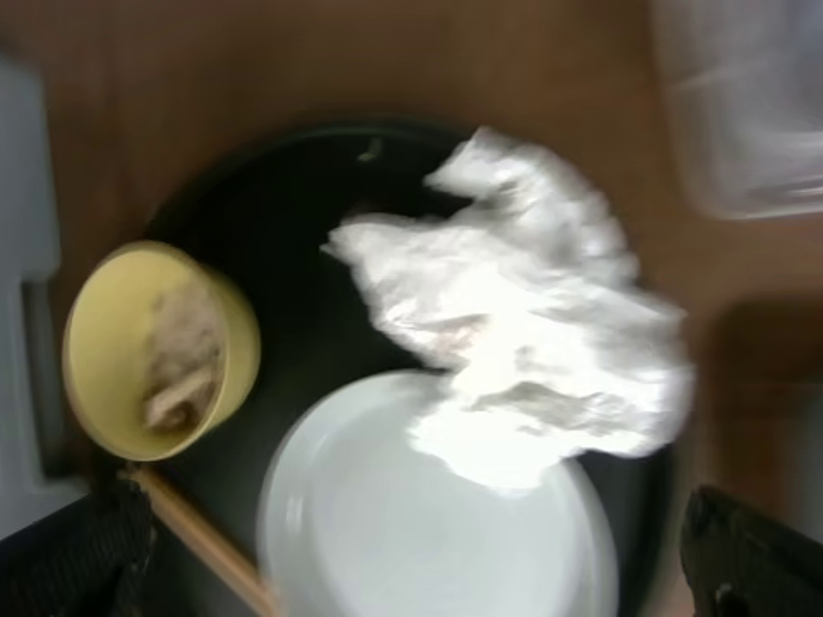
Relative to the round black tray near column 251, row 220, is steering to the left a move away from or toward it?

Toward

To centre the yellow bowl near column 148, row 268 in the shot, which way should the camera pan, left or right?

Left

